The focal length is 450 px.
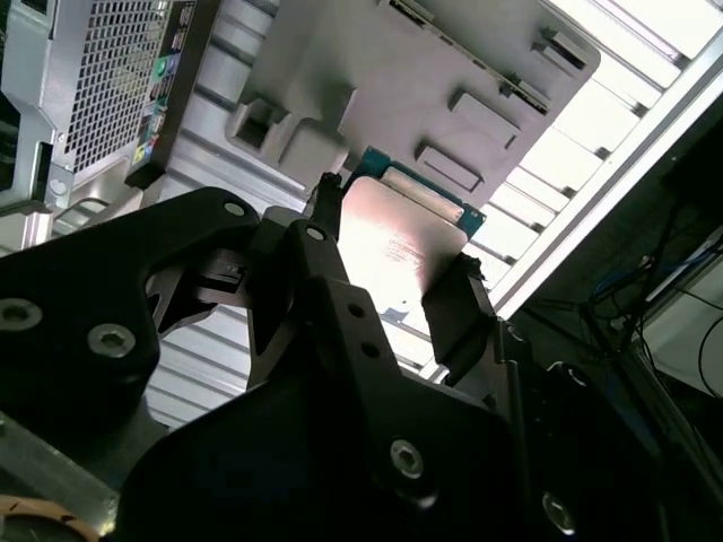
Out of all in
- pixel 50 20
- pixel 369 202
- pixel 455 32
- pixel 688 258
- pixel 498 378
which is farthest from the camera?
pixel 688 258

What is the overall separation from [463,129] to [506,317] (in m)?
0.20

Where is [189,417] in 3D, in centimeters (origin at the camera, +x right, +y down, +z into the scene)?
(-21.6, 18.9, 56.7)

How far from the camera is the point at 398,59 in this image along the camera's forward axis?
0.33m

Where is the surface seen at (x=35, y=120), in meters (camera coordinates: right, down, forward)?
(-0.156, -0.072, 0.213)

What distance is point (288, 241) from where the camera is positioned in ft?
0.35

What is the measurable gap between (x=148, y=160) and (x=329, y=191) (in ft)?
0.96

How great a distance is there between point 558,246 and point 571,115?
0.389 ft

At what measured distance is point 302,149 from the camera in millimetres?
227

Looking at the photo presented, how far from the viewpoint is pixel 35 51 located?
0.610 ft

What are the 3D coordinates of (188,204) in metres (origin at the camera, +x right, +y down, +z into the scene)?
(-0.038, -0.014, 0.098)

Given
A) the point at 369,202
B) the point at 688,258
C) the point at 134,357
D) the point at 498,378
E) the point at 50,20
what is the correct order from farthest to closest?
the point at 688,258, the point at 50,20, the point at 369,202, the point at 498,378, the point at 134,357

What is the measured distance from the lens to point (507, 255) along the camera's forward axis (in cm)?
42.0

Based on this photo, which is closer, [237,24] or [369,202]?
[369,202]

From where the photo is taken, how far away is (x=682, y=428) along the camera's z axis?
41.11 inches

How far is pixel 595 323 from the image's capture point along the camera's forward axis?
1236mm

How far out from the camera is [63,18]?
0.18 metres

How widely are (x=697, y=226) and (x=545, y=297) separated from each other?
44.9 centimetres

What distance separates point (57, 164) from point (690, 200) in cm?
144.4

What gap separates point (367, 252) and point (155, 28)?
223mm

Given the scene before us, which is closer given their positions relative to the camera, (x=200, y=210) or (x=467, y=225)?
(x=200, y=210)

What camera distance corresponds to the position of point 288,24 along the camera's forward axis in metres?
0.32

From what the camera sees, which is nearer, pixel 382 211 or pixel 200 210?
pixel 200 210
